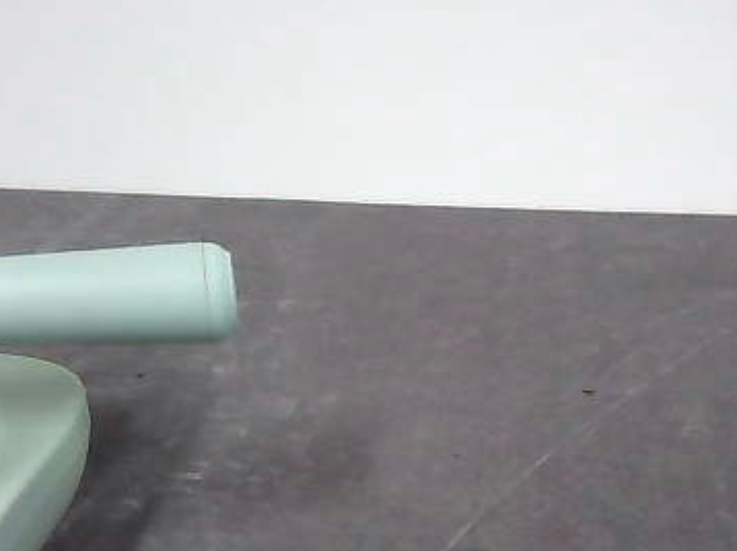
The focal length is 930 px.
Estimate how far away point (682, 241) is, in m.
0.674
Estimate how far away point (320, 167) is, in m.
0.720
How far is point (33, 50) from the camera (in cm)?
68.4
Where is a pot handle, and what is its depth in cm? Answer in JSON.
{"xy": [145, 290], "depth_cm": 27.8}
